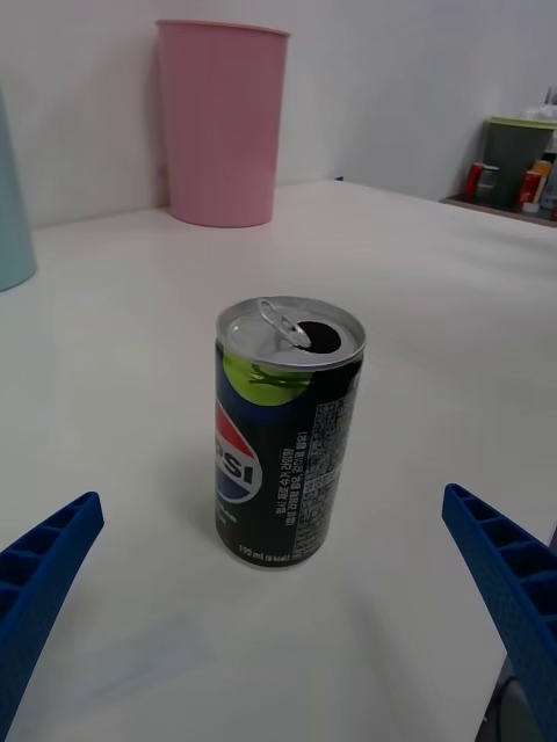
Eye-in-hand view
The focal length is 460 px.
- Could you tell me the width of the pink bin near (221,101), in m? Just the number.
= 0.14
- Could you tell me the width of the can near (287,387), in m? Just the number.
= 0.05
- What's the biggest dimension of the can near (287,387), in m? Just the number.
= 0.11
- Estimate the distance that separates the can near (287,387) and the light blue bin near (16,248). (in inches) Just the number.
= 15
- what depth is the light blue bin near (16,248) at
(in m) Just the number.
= 0.41
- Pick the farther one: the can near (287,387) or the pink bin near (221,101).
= pink bin
